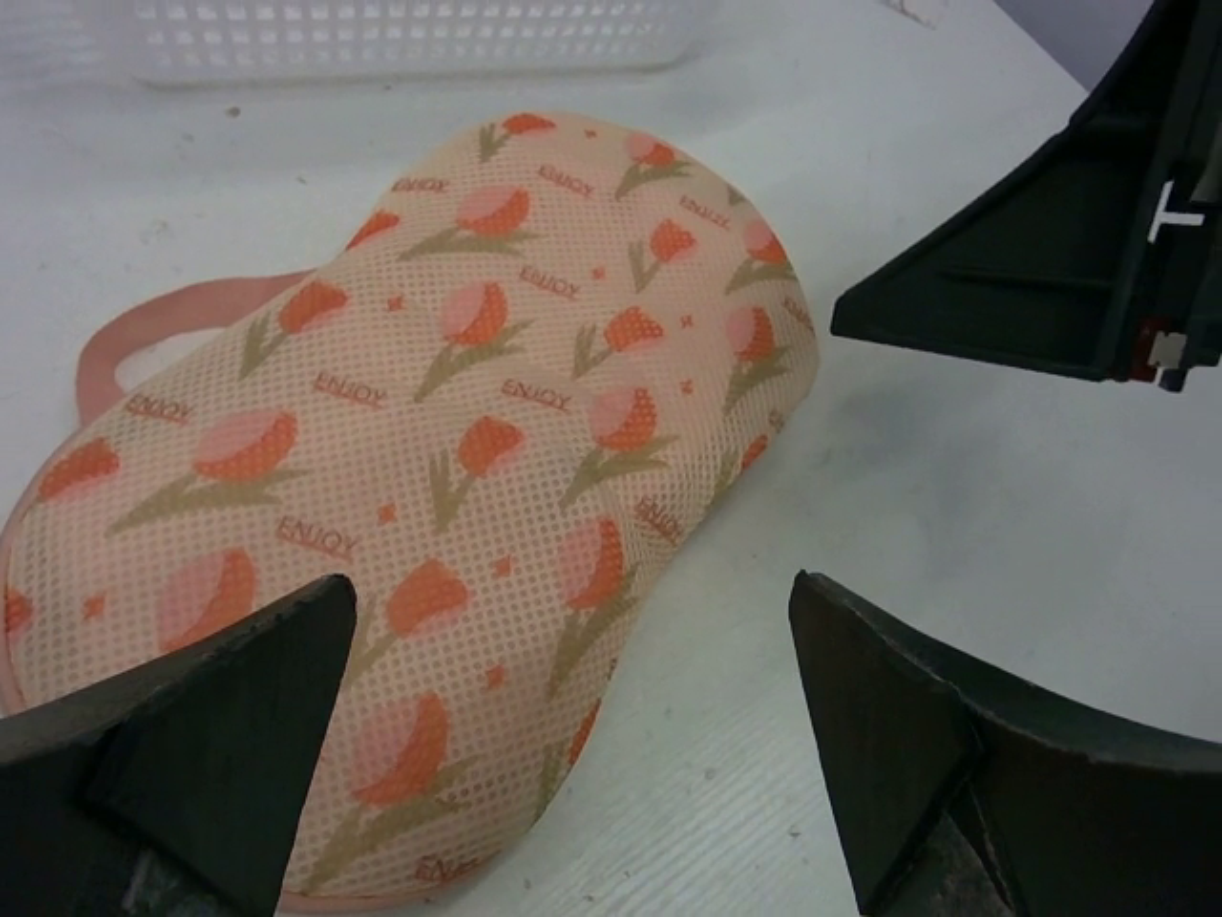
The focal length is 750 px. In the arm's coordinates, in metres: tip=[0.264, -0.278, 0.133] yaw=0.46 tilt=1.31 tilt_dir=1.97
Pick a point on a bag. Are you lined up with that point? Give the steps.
Bag: pixel (485, 419)
Where the gripper would land if it went straight down: (535, 660)
Error right in the image ≈ -0.020 m
Error up in the image ≈ 0.072 m
Image right, in the arm's axes = (cos(yaw), sin(yaw)) = (cos(0.46), sin(0.46)) = (0.896, 0.444)
Image up, in the arm's axes = (-sin(yaw), cos(yaw)) = (-0.444, 0.896)
Move = error right × image right + error up × image up = -0.020 × (0.896, 0.444) + 0.072 × (-0.444, 0.896) = (-0.050, 0.056) m
Target = tip + move = (0.264, -0.278) + (-0.050, 0.056) = (0.214, -0.222) m
Distance to move = √((-0.050)² + 0.056²) = 0.075 m
Lined up (within 0.02 m)? 0.075 ≥ 0.02, so no
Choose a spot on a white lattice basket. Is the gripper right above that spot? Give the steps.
White lattice basket: pixel (172, 42)
Where the gripper would land if it went straight down: (535, 660)
Error right in the image ≈ -0.156 m
Error up in the image ≈ 0.237 m
Image right, in the arm's axes = (cos(yaw), sin(yaw)) = (cos(0.46), sin(0.46)) = (0.896, 0.444)
Image up, in the arm's axes = (-sin(yaw), cos(yaw)) = (-0.444, 0.896)
Move = error right × image right + error up × image up = -0.156 × (0.896, 0.444) + 0.237 × (-0.444, 0.896) = (-0.245, 0.143) m
Target = tip + move = (0.264, -0.278) + (-0.245, 0.143) = (0.019, -0.135) m
Distance to move = √((-0.245)² + 0.143²) = 0.284 m
Lined up (within 0.02 m)? 0.284 ≥ 0.02, so no
